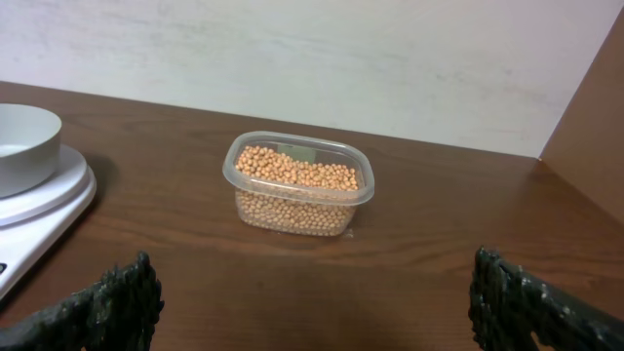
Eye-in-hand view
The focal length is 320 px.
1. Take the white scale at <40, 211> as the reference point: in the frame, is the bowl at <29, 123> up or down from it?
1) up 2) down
1) up
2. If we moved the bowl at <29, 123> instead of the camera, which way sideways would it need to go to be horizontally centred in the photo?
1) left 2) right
2) right
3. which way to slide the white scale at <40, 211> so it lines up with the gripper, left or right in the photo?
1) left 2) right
2) right
